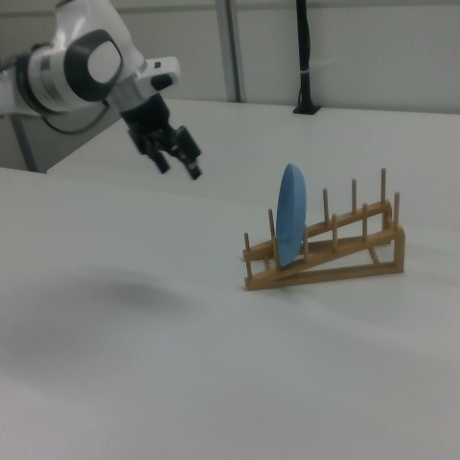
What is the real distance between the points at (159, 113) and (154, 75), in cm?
7.1
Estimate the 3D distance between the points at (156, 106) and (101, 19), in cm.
16.4
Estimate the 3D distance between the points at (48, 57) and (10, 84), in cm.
7.8
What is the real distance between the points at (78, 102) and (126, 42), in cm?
13.0
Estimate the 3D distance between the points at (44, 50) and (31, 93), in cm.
6.4
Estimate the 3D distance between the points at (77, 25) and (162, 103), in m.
0.194
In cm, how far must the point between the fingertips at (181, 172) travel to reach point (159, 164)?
4.8
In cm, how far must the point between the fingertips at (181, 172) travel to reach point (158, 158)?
5.3
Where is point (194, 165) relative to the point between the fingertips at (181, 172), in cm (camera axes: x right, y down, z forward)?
2.5, -0.8, -5.5
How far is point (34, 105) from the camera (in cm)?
85.9
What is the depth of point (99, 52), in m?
0.818
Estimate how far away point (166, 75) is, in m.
0.909
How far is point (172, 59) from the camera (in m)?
0.937
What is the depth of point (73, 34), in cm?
81.5
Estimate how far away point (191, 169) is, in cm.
101.0
